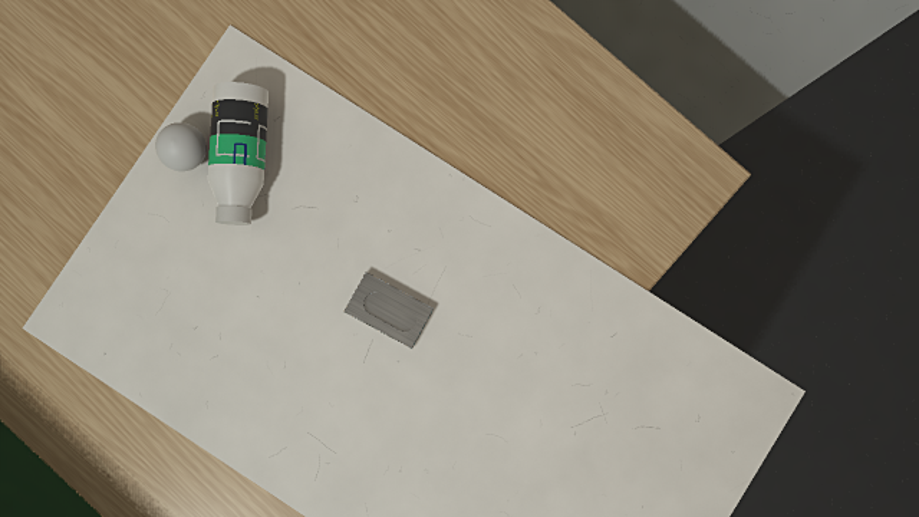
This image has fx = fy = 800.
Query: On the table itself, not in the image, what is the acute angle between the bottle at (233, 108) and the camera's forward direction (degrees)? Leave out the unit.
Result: 2
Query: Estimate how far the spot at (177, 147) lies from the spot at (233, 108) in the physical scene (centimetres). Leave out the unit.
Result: 5.9
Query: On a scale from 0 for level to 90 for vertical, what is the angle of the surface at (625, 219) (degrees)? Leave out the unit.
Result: 0
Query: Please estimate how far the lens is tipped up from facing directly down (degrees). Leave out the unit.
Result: 4
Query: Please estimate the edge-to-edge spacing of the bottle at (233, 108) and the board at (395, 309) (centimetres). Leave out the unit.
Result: 10.7
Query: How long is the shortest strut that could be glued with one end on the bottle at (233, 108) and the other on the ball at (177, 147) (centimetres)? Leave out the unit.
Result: 0.6
